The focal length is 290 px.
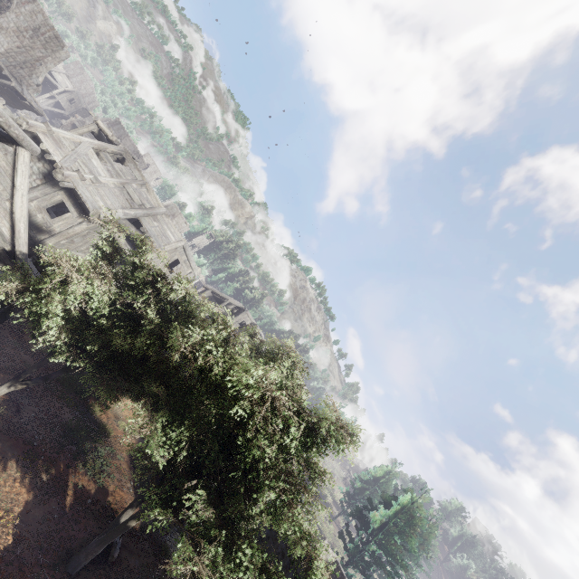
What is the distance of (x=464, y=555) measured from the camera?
68.7 m

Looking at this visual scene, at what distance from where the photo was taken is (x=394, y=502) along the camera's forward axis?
22.6 meters

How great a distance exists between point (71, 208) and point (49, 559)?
13799mm

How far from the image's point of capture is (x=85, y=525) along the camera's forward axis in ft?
29.9

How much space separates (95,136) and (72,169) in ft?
24.0

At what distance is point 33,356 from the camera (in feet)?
45.2

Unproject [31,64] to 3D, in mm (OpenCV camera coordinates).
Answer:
(-21970, -19123, 24625)

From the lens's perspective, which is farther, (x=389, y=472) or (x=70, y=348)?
(x=389, y=472)

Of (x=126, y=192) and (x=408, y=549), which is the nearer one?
(x=126, y=192)

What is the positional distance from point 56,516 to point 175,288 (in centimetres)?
760

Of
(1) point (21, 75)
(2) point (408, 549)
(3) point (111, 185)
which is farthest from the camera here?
(1) point (21, 75)

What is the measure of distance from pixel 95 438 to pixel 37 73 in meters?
34.4

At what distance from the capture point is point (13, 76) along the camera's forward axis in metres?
24.2

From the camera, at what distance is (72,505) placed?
9312 millimetres

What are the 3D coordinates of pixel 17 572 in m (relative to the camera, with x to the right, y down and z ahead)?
(-6.30, 6.55, 6.71)

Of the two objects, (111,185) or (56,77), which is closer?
(111,185)

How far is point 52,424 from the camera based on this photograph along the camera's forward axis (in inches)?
435

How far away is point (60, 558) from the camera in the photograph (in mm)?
7773

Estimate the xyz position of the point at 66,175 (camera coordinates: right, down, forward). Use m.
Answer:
(-10.51, -5.39, 13.64)

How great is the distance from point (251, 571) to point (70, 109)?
62850 mm

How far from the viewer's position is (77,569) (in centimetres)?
770

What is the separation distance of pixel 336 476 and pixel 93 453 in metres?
64.6

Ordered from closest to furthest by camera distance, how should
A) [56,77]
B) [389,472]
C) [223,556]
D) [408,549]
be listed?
[223,556] → [408,549] → [389,472] → [56,77]
